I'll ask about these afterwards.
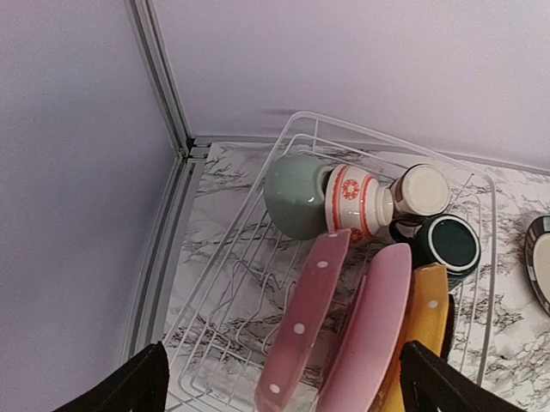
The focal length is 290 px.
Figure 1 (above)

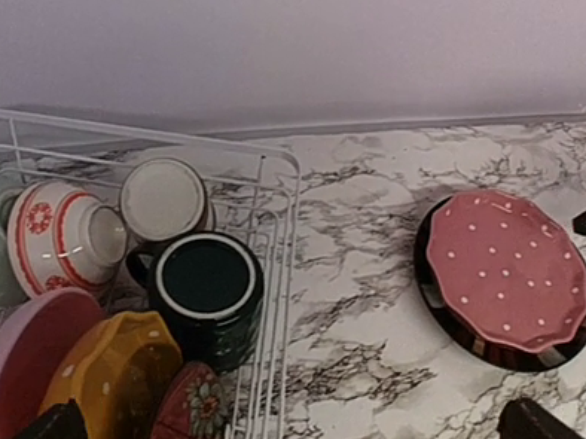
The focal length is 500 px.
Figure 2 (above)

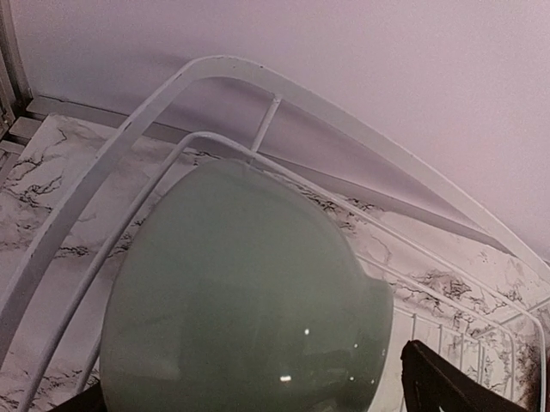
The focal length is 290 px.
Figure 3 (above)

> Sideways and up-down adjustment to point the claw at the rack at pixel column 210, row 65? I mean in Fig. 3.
27 millimetres left and 97 millimetres up should do it.
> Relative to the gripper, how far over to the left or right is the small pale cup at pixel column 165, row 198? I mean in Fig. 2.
94 millimetres left, roughly.
